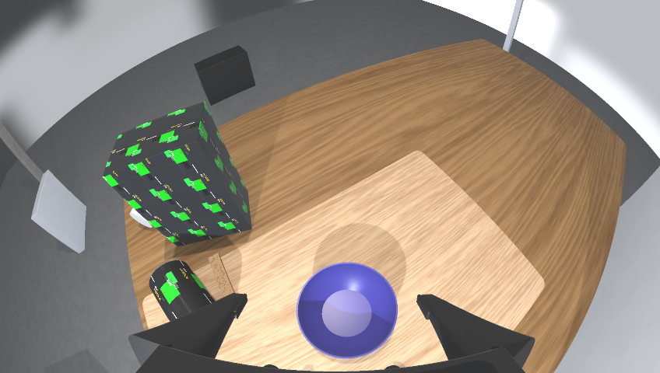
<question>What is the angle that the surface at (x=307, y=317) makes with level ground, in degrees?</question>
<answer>54</answer>
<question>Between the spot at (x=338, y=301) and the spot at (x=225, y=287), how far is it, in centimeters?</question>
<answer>17.1</answer>
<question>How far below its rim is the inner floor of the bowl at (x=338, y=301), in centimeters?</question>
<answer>3.8</answer>
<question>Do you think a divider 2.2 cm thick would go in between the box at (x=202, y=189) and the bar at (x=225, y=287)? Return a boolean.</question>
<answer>true</answer>
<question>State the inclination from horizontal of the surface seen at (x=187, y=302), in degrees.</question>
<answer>21</answer>
